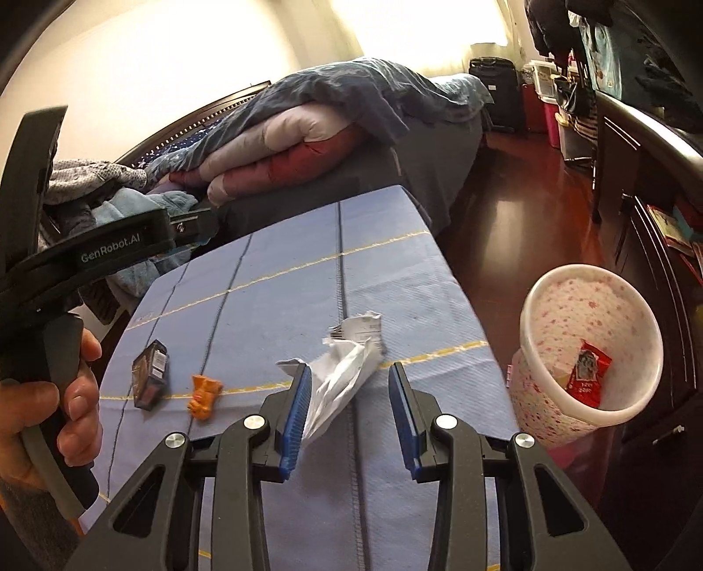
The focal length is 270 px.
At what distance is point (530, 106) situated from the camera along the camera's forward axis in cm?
144.4

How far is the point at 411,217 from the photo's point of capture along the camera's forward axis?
1.046 ft

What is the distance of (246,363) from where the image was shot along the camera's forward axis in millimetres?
240

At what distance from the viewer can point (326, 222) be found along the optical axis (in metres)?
0.379

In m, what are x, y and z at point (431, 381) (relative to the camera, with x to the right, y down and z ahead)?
(0.058, 0.055, 0.173)

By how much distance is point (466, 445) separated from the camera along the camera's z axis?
62 millimetres

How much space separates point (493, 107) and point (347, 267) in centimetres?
246.1

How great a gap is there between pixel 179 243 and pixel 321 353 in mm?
142

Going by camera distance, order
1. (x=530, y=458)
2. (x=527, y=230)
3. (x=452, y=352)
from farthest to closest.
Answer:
1. (x=527, y=230)
2. (x=452, y=352)
3. (x=530, y=458)

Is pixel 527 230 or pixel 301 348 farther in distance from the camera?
pixel 527 230

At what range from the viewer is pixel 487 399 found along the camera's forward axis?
14.9cm

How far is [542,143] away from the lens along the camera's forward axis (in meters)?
1.461

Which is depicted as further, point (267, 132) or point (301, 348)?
point (267, 132)

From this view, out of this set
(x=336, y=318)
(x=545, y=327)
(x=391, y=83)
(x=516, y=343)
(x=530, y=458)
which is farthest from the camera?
(x=516, y=343)

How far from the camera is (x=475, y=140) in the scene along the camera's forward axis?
3.694ft

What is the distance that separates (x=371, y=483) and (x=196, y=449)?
116mm

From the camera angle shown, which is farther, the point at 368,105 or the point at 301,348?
the point at 368,105

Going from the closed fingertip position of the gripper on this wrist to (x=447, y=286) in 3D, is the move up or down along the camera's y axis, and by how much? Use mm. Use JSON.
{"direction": "up", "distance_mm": 50}

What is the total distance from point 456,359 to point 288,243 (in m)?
0.282

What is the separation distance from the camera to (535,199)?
1045mm

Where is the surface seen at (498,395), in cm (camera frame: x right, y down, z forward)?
(9.8, 6.1, 14.8)

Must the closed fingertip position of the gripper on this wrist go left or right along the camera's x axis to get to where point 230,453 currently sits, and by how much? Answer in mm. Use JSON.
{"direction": "left", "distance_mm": 32}

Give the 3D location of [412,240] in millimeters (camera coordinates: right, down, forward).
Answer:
(72, -69, 287)

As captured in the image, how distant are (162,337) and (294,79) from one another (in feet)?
1.721

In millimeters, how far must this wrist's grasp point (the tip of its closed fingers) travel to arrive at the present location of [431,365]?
79

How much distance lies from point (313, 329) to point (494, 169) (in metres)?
1.672

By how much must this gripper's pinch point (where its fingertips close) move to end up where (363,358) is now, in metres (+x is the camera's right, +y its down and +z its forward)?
(0.009, 0.000, 0.042)
